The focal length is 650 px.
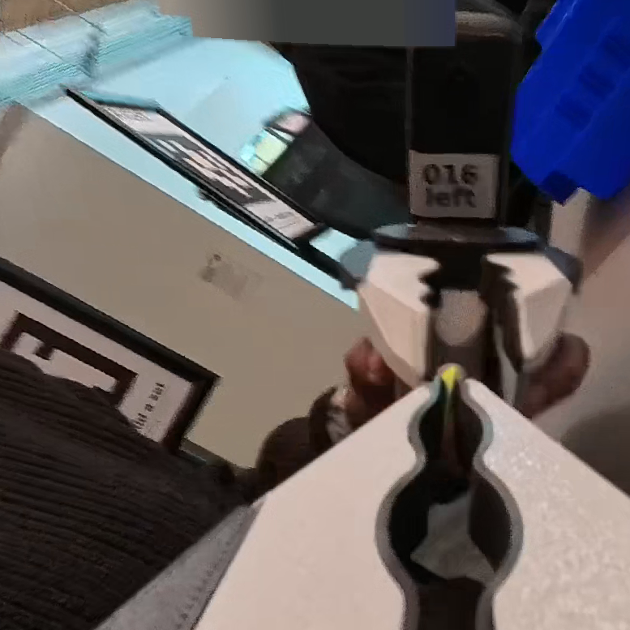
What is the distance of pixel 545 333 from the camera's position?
18.7 centimetres

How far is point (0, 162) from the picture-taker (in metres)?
4.486

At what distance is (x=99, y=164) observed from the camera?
4398mm

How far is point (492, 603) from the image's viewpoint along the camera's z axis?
7.2 centimetres

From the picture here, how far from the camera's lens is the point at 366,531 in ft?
0.285

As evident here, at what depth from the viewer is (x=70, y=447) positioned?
0.304 m

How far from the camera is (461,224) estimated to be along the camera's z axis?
1.025ft

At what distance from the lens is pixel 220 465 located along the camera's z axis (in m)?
0.449
